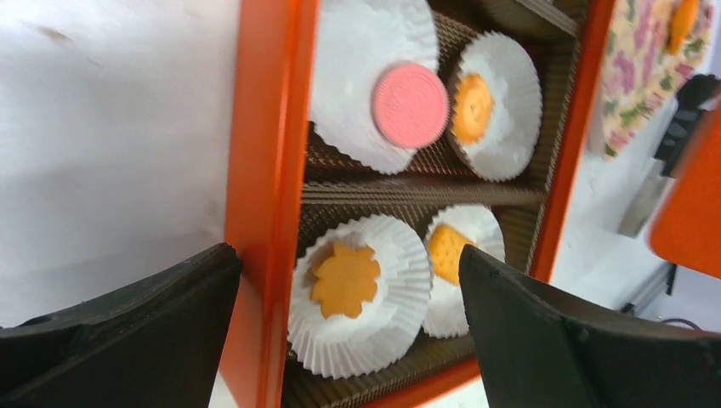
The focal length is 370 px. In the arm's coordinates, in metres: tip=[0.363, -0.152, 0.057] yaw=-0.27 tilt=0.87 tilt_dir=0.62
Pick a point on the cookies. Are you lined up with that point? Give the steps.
Cookies: pixel (344, 279)
Going straight down, the gripper lands at: (308, 231)
Gap right in the image: about 0.014 m
Gap up in the image: about -0.024 m
Image right, in the arm's axes = (cos(yaw), sin(yaw)) = (cos(-0.27), sin(-0.27)) = (0.964, -0.267)
Image up, in the arm's axes = (-sin(yaw), cos(yaw)) = (0.267, 0.964)
Move = gap right * image right + gap up * image up = 0.014 * (0.964, -0.267) + (-0.024) * (0.267, 0.964) = (0.007, -0.027) m
Target = tip + move = (0.363, -0.152) + (0.007, -0.027) = (0.370, -0.179) m
Distance to move = sqrt(0.007^2 + (-0.027)^2) = 0.028 m
Lined up (within 0.02 m)? 0.028 >= 0.02, so no
